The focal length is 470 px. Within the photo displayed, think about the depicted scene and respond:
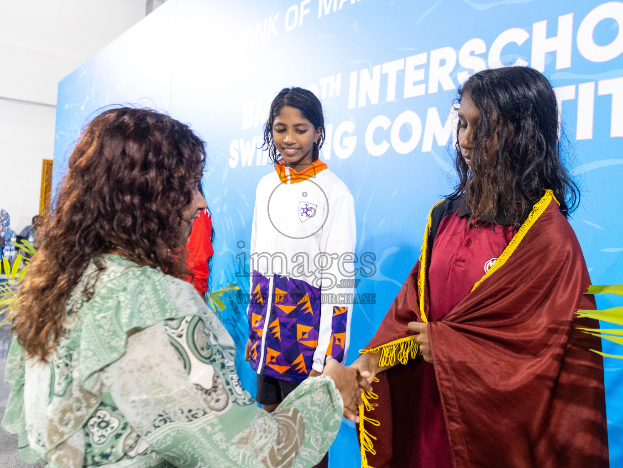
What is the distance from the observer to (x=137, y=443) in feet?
2.77

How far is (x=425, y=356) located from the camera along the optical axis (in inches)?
52.4

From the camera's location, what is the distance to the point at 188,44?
375cm

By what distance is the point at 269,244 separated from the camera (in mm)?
2158

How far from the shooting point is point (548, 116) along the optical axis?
1257mm

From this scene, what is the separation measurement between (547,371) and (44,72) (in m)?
9.94

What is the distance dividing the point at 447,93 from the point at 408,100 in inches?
7.9

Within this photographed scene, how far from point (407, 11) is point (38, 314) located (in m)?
1.84

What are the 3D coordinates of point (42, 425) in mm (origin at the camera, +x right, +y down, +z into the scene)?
(-502, 357, 876)

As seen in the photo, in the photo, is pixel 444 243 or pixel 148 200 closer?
pixel 148 200

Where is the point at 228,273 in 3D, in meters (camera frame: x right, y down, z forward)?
(-0.57, 0.27, 3.22)

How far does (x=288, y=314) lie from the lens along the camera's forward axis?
2.07 m

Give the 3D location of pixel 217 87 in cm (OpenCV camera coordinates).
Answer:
(-67, -105, 336)

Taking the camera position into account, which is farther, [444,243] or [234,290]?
[234,290]

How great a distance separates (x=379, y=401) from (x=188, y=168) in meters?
0.97

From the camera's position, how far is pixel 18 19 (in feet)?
27.1

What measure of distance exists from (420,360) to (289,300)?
752 mm

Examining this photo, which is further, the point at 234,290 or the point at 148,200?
the point at 234,290

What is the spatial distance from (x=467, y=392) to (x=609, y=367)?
0.54 meters

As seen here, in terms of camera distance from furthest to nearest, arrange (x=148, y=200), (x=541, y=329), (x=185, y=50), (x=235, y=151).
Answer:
(x=185, y=50) → (x=235, y=151) → (x=541, y=329) → (x=148, y=200)

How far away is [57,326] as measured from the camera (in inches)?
33.9

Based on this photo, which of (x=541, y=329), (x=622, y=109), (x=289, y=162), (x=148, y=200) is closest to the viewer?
(x=148, y=200)

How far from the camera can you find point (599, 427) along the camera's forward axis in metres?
1.06
